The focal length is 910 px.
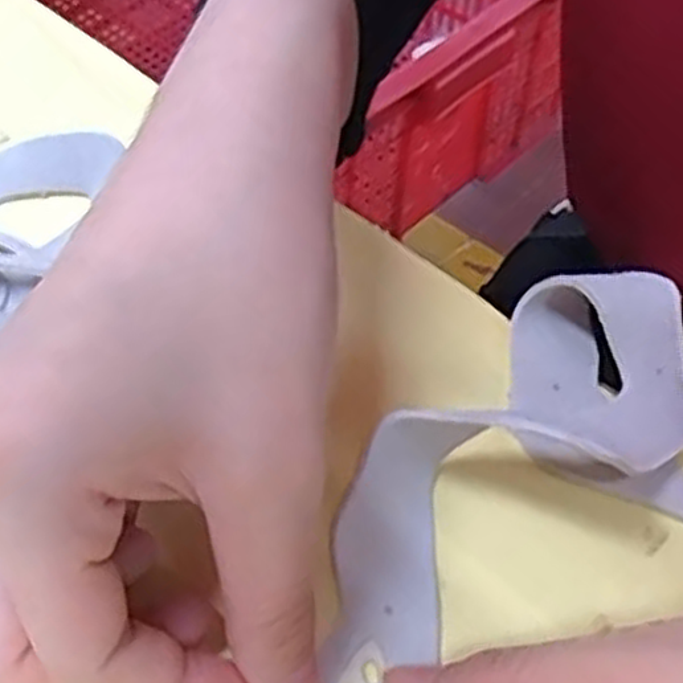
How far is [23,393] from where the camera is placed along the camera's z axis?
0.15 m

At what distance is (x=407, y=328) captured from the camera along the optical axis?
0.25 m

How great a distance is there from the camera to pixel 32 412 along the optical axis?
0.15m

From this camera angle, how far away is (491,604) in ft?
0.67

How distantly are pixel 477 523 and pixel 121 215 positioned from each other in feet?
0.36

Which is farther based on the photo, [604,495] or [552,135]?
[552,135]

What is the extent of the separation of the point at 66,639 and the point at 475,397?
0.410ft

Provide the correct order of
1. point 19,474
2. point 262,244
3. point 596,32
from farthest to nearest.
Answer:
1. point 596,32
2. point 262,244
3. point 19,474

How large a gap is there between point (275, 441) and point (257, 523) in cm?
1.6

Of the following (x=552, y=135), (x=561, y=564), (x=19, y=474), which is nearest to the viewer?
(x=19, y=474)

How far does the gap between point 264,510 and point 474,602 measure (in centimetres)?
6.6

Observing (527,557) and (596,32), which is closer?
(527,557)

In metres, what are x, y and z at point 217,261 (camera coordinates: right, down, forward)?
(-0.023, -0.014, 0.164)

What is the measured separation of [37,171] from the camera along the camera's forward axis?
10.83 inches

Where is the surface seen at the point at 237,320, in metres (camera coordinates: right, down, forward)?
(-0.019, -0.004, 0.162)

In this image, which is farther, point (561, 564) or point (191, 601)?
point (561, 564)

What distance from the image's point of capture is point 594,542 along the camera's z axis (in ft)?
0.70

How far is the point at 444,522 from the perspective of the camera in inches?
8.49

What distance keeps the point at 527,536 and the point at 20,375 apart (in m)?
0.12

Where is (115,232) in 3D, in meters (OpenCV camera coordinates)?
(-0.042, -0.020, 0.168)

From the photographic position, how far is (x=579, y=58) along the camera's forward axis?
0.907ft

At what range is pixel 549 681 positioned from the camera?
164mm

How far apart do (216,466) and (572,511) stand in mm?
97
